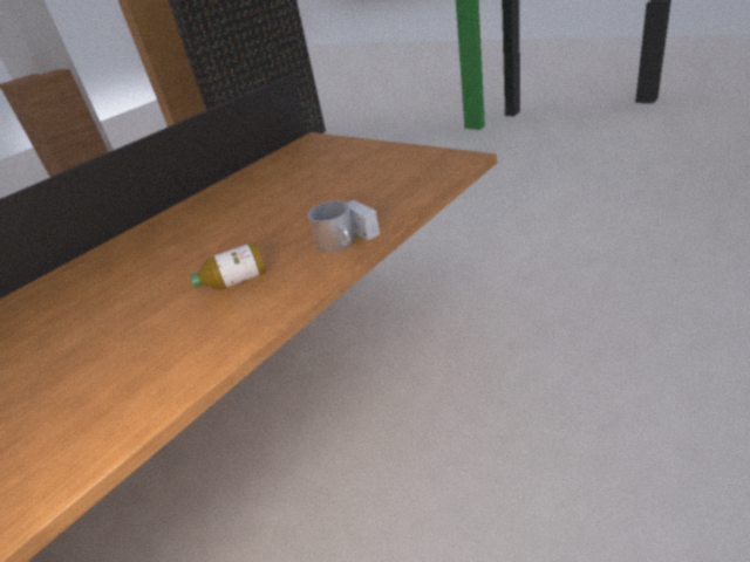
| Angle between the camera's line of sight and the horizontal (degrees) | 34° |
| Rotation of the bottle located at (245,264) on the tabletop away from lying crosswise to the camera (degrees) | 24° |
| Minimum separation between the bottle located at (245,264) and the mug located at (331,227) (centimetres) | 12.1 cm |
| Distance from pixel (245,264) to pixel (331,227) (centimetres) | 18.6 cm |
